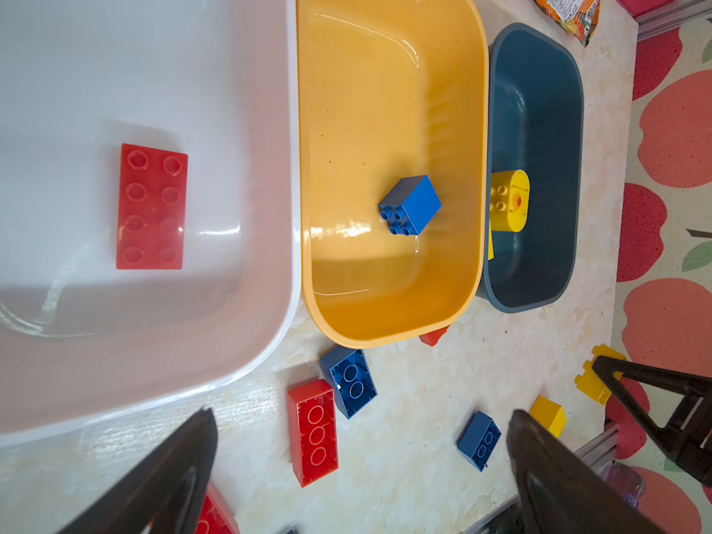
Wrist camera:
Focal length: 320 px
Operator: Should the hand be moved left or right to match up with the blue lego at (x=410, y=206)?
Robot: Right.
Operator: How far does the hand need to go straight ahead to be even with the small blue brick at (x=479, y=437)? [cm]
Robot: Roughly 16.7 centimeters.
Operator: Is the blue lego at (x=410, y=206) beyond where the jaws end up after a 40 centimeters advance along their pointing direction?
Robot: No.
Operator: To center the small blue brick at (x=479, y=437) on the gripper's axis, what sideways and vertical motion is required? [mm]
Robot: Right: 137 millimeters, down: 258 millimeters.
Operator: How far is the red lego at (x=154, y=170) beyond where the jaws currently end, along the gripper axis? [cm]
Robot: Roughly 11.7 centimeters.
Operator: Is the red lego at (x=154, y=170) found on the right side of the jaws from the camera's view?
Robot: No.
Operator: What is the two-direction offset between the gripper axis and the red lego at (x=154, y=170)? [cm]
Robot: Left: 11.4 centimeters, up: 4.1 centimeters.
